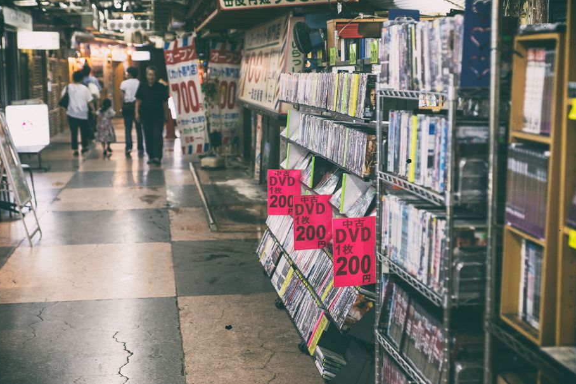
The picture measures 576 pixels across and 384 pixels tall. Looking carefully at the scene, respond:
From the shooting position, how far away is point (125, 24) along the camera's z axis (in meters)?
25.0

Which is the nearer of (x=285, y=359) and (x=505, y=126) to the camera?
(x=505, y=126)

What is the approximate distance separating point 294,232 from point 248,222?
4.22 meters

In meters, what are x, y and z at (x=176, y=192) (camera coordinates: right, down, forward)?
(-1.95, 0.00, 11.68)

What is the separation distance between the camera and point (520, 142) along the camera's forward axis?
279 centimetres

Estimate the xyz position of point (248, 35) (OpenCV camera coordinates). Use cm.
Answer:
(-76, -300, 1271)

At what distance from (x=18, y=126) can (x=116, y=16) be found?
17202 millimetres

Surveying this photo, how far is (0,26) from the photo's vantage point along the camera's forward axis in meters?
14.8

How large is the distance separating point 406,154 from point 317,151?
78.6 inches

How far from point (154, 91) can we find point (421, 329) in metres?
12.3

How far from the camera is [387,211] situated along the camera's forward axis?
3.60 meters

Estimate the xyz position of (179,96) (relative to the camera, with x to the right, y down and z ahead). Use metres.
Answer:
(-1.96, -1.73, 12.06)

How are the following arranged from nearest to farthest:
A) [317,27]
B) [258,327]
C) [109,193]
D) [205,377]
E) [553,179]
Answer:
1. [553,179]
2. [205,377]
3. [258,327]
4. [317,27]
5. [109,193]

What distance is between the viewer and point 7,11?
1439 cm

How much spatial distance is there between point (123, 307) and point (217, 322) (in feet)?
3.10

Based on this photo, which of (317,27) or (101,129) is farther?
(101,129)

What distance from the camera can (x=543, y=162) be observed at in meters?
2.54

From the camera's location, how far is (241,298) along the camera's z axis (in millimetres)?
6325

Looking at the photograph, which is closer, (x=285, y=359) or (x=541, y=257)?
(x=541, y=257)

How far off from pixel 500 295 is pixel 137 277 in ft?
15.8

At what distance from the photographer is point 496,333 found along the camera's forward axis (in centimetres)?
278

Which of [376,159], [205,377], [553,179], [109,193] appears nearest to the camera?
[553,179]

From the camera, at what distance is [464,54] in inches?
110
